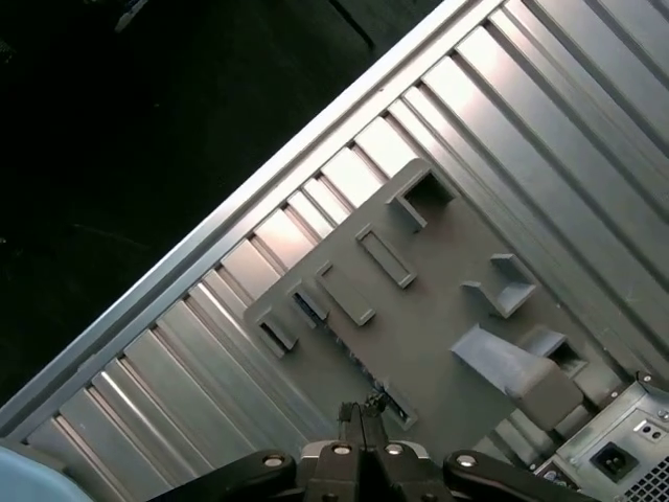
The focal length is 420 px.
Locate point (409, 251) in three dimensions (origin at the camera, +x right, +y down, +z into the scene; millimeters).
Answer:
(65, -4, 356)

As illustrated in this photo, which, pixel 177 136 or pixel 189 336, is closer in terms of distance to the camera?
pixel 189 336

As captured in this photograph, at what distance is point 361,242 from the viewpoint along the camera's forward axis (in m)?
0.35

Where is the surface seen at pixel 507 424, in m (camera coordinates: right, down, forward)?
(0.152, 0.146, 0.359)

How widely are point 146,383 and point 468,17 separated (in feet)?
1.42

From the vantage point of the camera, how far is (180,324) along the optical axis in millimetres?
366

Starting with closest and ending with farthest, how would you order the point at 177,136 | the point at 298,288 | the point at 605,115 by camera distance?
the point at 298,288
the point at 605,115
the point at 177,136

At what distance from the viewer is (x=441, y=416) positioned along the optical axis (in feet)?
1.17

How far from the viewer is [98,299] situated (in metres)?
1.18

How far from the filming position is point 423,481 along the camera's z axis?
0.319ft

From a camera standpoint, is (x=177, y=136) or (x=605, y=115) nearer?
(x=605, y=115)

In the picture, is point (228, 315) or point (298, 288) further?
point (228, 315)

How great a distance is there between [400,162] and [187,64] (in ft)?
3.54

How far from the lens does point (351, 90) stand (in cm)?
36.3

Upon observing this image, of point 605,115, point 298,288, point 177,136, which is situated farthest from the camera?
point 177,136

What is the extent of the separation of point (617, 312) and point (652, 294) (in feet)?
0.11

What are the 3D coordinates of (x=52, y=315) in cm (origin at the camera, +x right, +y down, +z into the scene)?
(-81.1, 17.0, 118.6)

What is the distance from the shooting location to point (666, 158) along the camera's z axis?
0.36 meters

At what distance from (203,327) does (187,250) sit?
70mm

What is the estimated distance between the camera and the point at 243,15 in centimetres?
120.9

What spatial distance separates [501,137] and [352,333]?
214mm

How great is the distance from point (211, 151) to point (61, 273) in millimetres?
563

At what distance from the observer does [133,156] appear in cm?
119.4
